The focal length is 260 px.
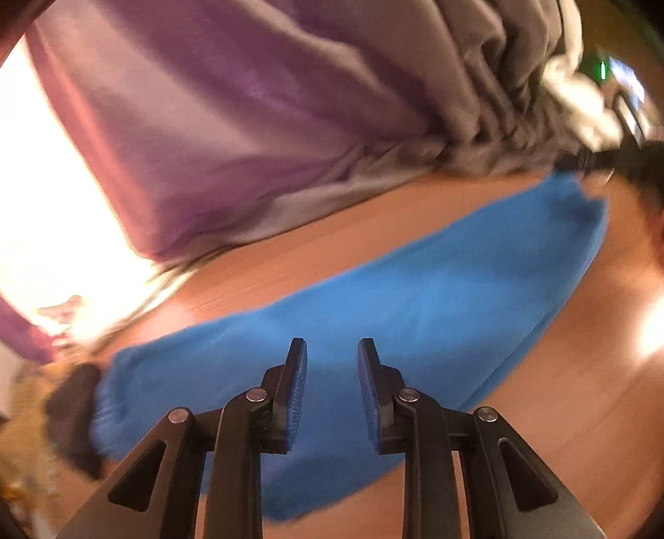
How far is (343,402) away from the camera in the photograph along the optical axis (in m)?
0.17

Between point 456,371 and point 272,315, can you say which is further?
point 272,315

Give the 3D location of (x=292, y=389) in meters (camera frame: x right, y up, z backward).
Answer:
(-0.014, -0.042, -0.083)

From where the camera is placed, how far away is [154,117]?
205 millimetres

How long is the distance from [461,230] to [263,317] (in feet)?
0.74

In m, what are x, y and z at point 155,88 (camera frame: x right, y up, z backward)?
(-0.192, 0.203, -0.185)

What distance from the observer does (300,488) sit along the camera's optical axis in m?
0.13

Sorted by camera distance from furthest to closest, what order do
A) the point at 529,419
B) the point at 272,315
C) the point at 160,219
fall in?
the point at 160,219, the point at 272,315, the point at 529,419

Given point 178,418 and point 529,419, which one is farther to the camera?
point 529,419

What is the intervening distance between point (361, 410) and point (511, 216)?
0.25m

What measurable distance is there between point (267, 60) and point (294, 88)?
0.183ft

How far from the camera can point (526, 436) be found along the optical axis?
10.8cm

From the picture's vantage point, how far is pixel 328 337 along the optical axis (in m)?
0.22

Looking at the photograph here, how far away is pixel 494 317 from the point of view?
0.579 ft

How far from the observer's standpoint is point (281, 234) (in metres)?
0.38

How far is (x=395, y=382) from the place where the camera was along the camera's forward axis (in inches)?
3.40

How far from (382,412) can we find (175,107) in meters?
0.33

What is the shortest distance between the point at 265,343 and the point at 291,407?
0.17m

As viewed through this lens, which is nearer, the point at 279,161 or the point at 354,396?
the point at 354,396

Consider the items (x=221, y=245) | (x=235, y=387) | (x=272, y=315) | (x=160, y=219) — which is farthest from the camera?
(x=221, y=245)

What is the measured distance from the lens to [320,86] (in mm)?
262

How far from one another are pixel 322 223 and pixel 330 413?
0.26m

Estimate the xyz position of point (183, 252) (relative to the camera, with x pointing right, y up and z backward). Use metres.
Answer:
(-0.244, 0.031, -0.381)
